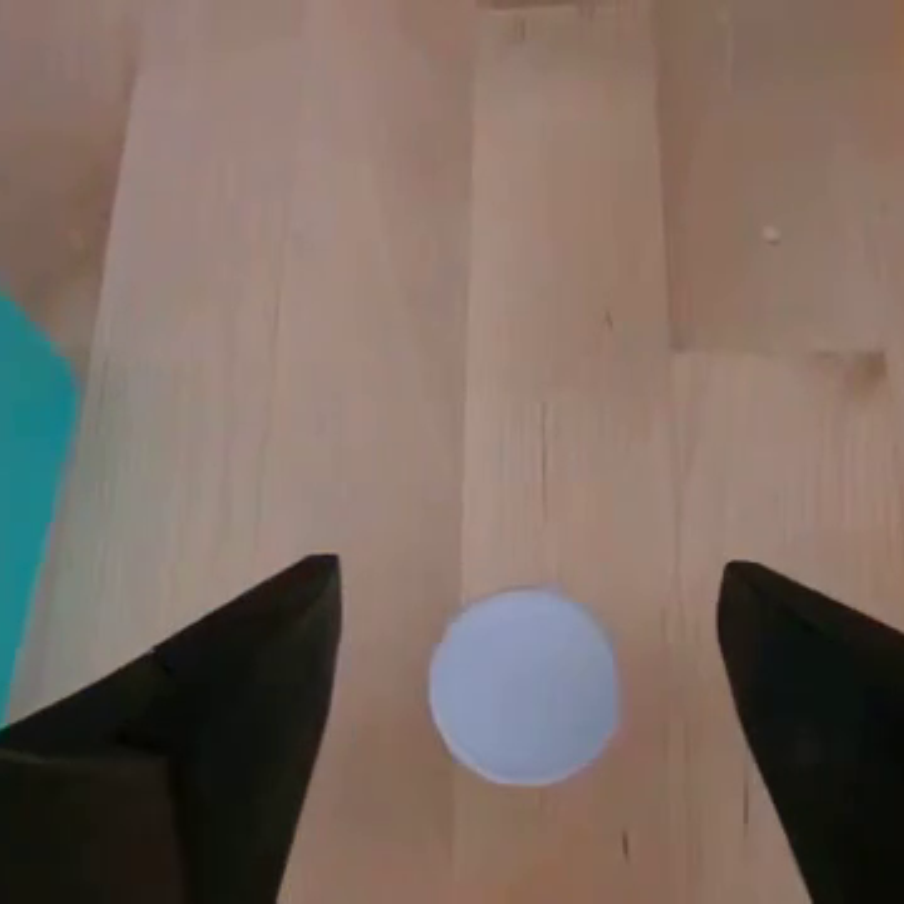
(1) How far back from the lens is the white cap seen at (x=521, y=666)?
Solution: It's 11cm away.
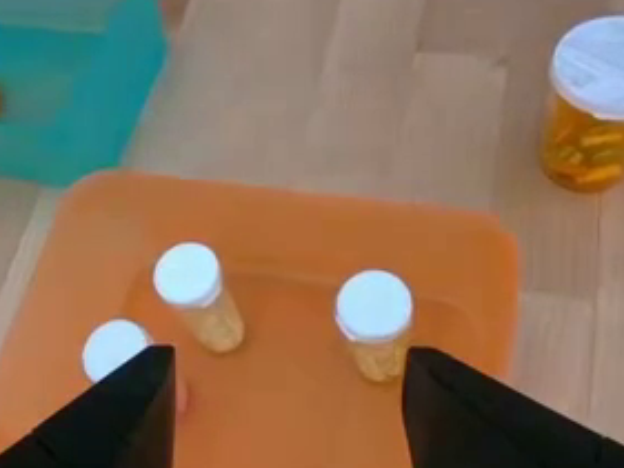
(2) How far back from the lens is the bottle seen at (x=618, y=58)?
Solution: It's 28cm away.
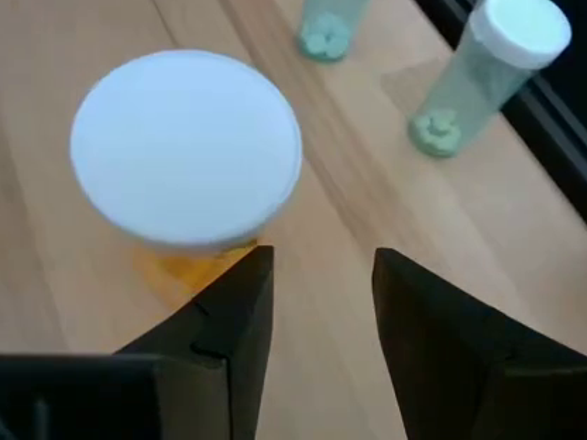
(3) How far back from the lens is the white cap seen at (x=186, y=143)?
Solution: It's 9cm away.
